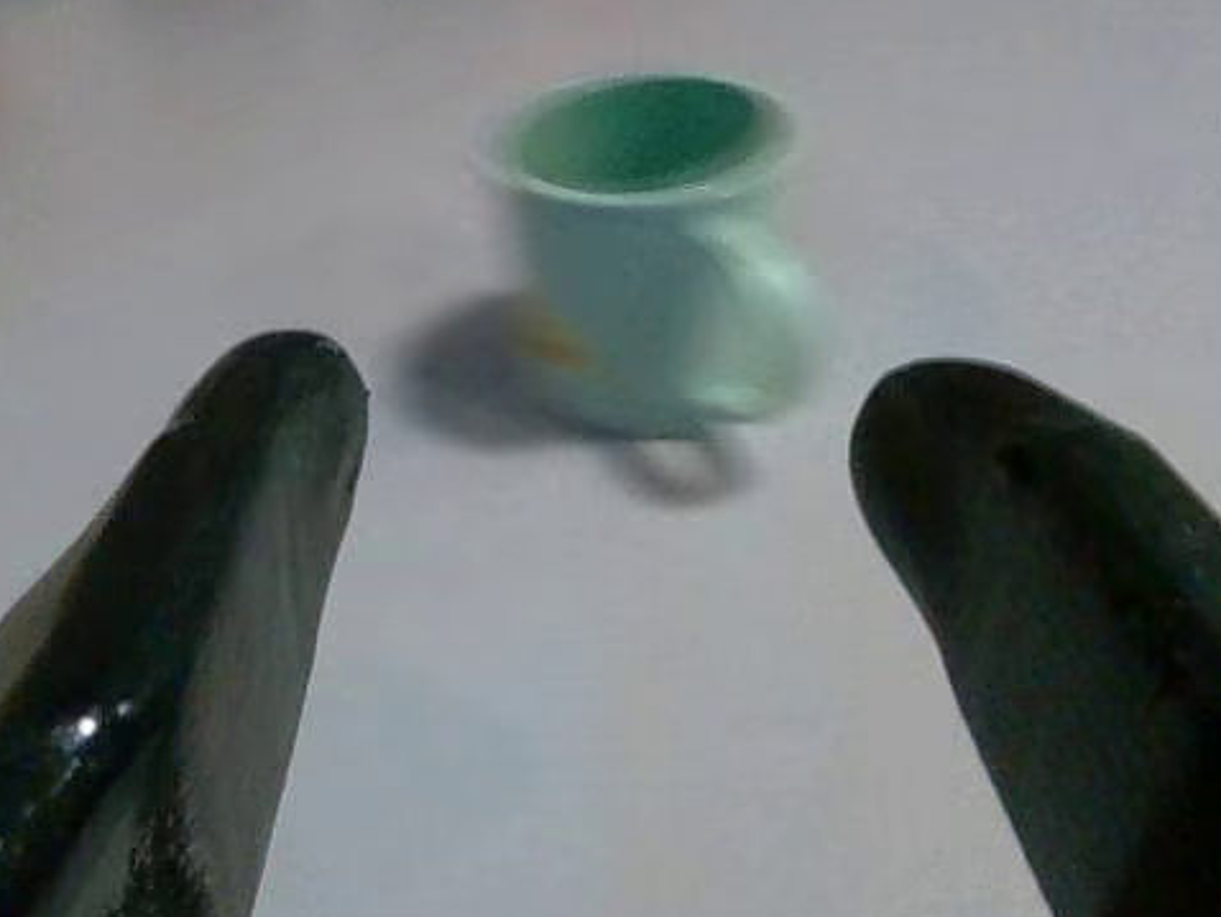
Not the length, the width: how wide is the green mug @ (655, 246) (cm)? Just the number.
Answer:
6.8
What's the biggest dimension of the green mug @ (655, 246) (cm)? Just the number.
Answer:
10.7
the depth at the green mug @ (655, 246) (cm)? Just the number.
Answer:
25.1
